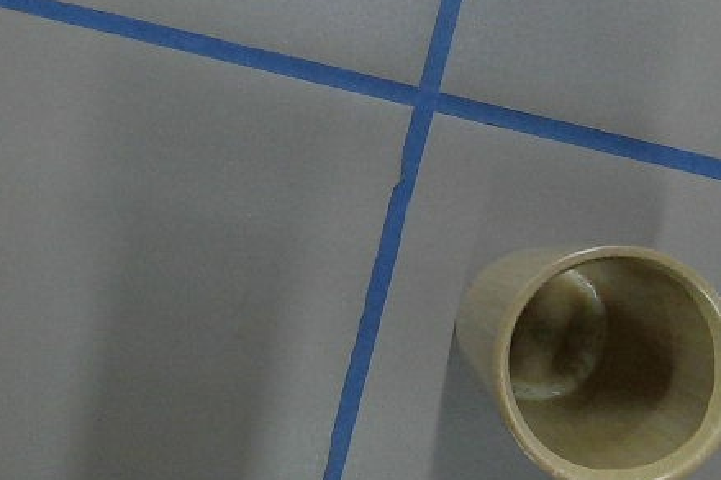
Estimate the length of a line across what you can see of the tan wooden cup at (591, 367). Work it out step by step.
Actual span: about 8.3 cm
Opposite edges: (503, 421), (713, 293)
Span in the image = sqrt((713 - 503)^2 + (421 - 293)^2) = 246 px
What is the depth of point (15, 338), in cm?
38.2
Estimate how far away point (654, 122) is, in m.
0.377
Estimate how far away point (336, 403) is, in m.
0.380
